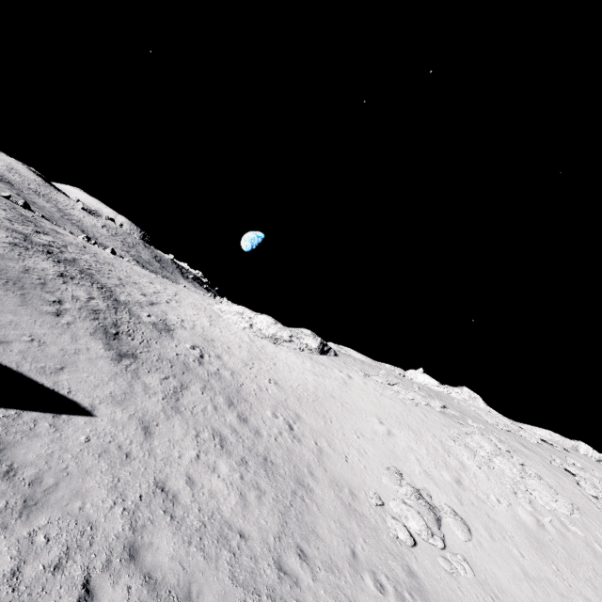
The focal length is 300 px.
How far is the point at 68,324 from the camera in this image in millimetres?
14188

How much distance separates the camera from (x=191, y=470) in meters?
10.1

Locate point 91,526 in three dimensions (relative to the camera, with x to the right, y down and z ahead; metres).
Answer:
(-4.67, 5.03, 6.72)

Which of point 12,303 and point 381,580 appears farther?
point 12,303

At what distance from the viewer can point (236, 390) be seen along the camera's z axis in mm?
17703

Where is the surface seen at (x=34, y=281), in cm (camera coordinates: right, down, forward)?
(-1431, -104, 1616)

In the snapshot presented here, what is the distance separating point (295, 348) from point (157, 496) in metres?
24.6

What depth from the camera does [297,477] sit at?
12.8m

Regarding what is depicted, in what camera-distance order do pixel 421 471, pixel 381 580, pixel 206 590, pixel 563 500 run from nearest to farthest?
pixel 206 590 < pixel 381 580 < pixel 421 471 < pixel 563 500

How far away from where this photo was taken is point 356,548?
10.5 metres

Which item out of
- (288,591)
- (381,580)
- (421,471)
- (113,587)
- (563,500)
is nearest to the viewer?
(113,587)

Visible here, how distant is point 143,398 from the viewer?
12.3 meters

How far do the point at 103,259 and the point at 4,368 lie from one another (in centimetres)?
3113

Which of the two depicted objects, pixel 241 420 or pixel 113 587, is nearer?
pixel 113 587

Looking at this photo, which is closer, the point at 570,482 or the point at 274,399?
the point at 274,399

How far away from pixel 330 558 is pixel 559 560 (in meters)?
14.1

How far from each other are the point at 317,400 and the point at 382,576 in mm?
12160

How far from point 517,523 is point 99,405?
71.5ft

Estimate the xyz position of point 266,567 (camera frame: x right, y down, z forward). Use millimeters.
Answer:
(-932, 7240, 8172)

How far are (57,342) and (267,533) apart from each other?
431 inches

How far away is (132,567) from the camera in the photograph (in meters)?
6.41

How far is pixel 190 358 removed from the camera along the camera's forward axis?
61.4 feet

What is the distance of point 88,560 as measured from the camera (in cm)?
609
